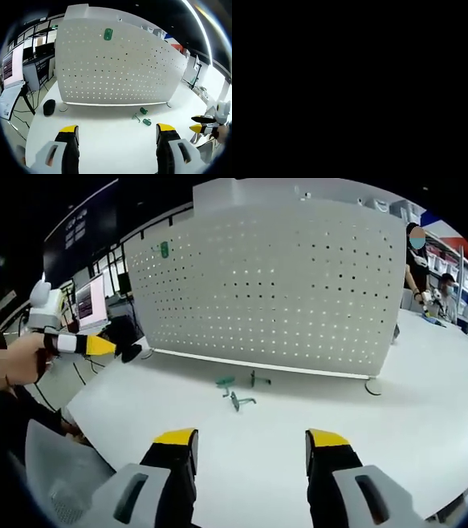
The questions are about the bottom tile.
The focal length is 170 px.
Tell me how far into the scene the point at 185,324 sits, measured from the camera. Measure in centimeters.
approximately 44.3 cm
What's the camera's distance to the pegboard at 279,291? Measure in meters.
approximately 0.302 m
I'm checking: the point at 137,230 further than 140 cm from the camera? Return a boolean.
true
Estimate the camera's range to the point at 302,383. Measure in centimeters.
approximately 34.7 cm
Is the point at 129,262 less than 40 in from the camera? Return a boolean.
true
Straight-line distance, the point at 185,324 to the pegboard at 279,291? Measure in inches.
approximately 10.3 in
